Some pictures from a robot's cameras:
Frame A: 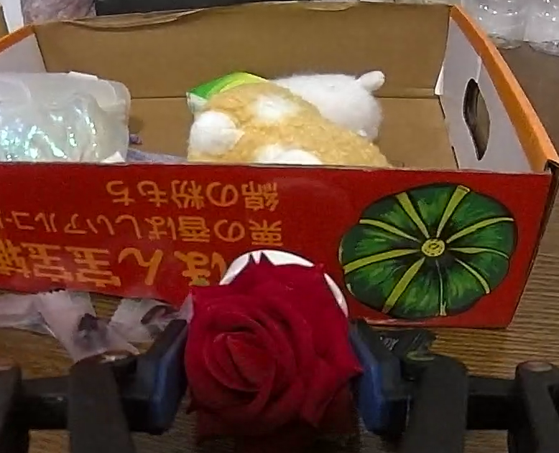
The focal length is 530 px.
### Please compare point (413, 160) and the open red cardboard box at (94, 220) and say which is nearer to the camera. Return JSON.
{"result": "open red cardboard box at (94, 220)"}

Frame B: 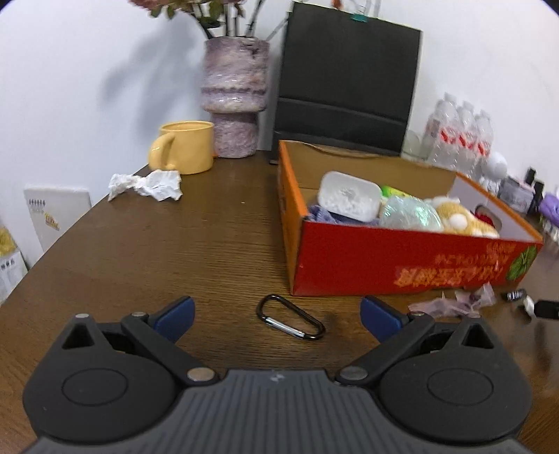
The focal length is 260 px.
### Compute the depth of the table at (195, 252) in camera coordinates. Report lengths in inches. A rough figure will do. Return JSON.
{"result_in": 9}

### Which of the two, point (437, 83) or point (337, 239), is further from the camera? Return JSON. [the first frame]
{"result": "point (437, 83)"}

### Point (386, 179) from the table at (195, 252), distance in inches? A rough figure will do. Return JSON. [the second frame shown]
{"result_in": 12}

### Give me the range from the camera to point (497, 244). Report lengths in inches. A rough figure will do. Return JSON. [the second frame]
{"result_in": 7}

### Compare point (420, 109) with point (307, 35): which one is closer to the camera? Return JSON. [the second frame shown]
{"result": "point (307, 35)"}

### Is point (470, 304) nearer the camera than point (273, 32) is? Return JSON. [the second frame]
{"result": true}

